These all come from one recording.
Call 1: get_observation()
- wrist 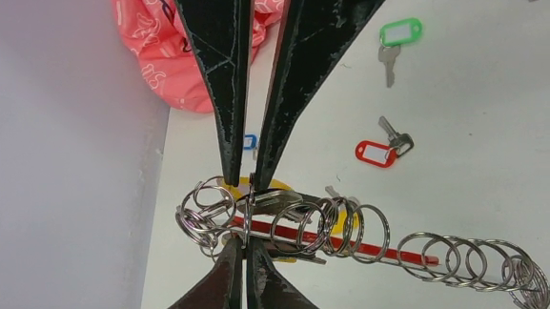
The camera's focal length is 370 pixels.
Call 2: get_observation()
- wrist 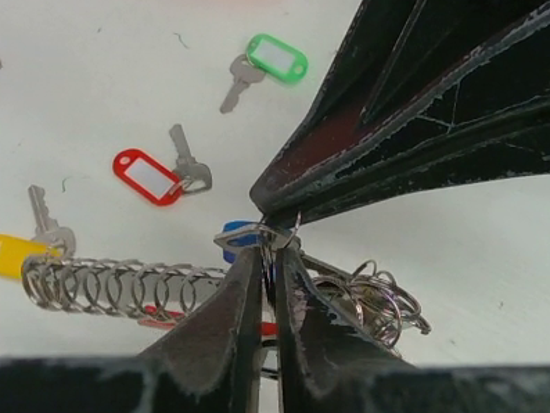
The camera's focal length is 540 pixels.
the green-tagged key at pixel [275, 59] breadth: 2.4 cm
